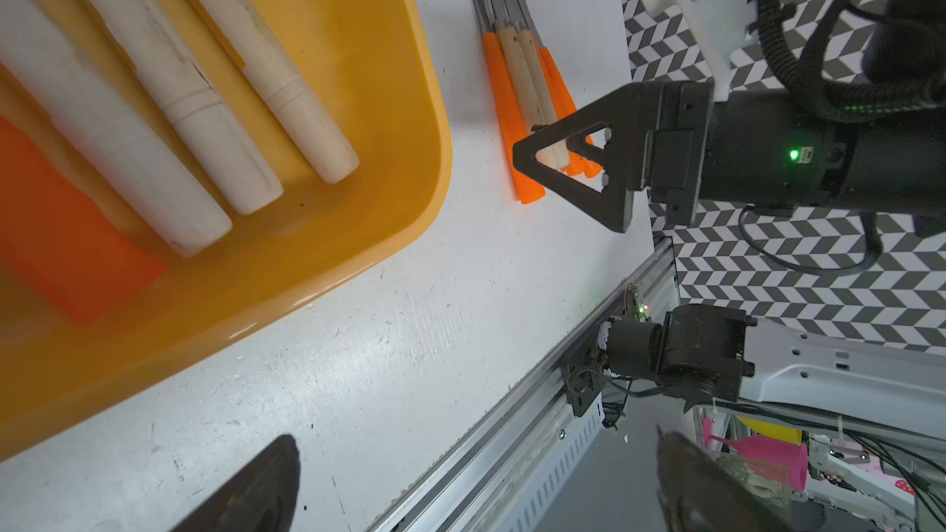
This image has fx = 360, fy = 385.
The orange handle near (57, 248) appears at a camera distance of 12.9 centimetres.
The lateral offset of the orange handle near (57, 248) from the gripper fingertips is 14.0 centimetres left.
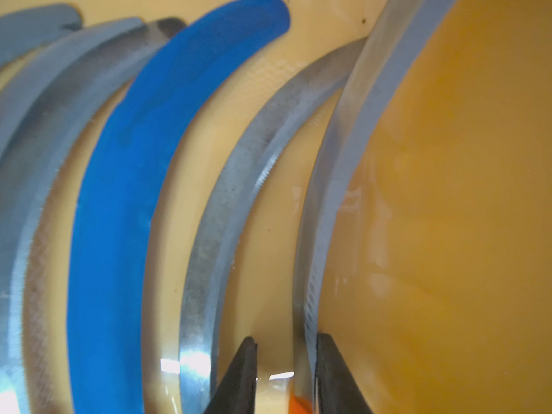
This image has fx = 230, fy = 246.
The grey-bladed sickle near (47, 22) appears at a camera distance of 7.3 centimetres.
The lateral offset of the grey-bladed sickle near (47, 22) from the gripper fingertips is 7.3 centimetres left.
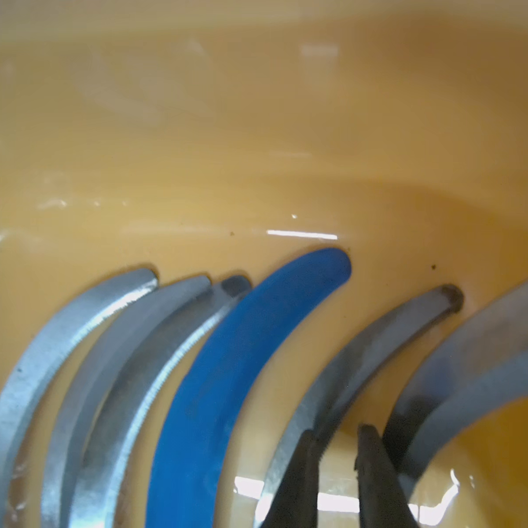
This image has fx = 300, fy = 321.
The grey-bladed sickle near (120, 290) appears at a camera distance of 9.7 centimetres.
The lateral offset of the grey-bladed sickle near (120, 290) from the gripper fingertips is 6.6 centimetres left.
